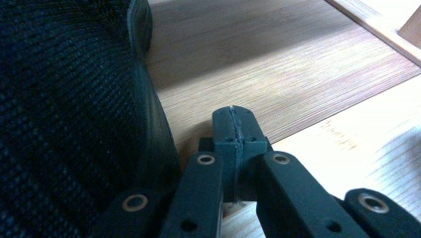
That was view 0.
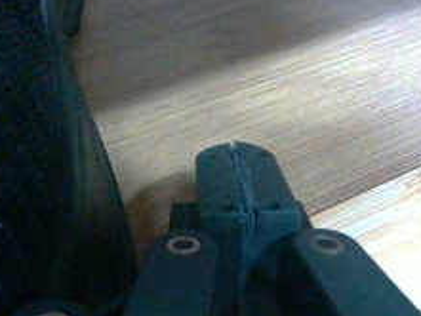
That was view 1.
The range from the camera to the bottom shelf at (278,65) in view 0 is 14.4 cm.
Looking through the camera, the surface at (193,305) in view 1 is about 5.5 cm away.
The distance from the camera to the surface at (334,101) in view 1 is 13.7 cm.
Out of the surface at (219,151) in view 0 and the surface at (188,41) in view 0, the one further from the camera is the surface at (188,41) in view 0.
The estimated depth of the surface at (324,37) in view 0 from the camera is 15.8 cm.
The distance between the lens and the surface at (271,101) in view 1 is 13.6 cm.
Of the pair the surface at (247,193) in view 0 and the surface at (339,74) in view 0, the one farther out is the surface at (339,74) in view 0.
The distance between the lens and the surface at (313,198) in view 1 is 11.6 cm.
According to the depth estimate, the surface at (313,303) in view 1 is 6.2 cm from the camera.
